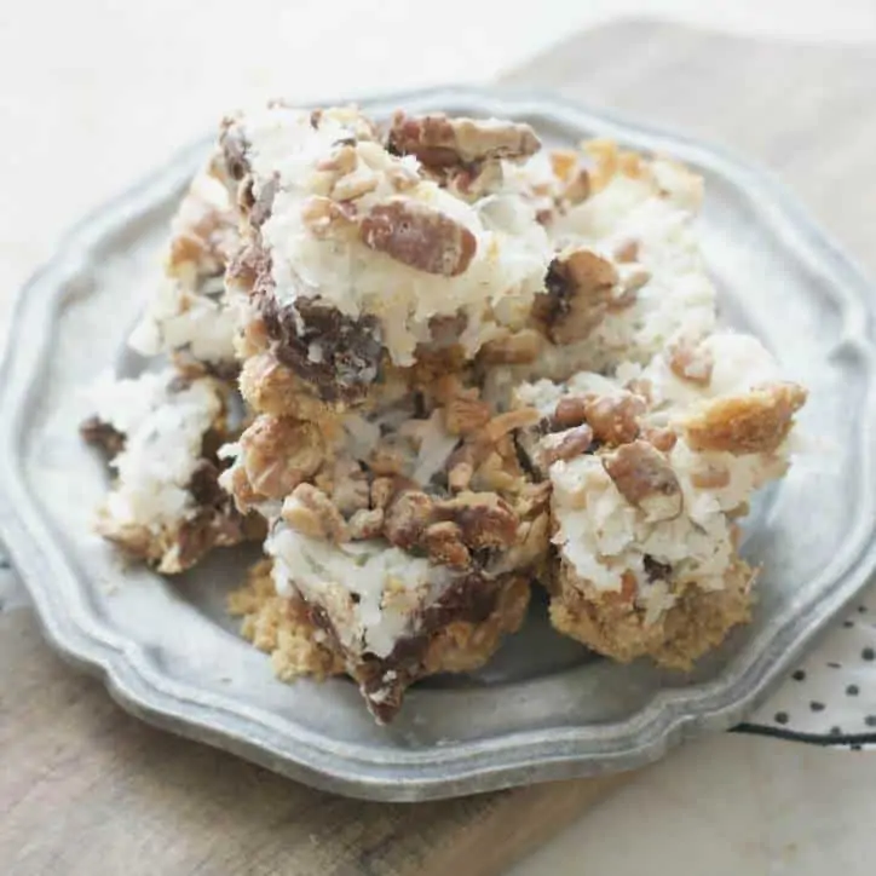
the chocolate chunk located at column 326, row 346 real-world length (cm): 2
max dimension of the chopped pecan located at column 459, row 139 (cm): 3
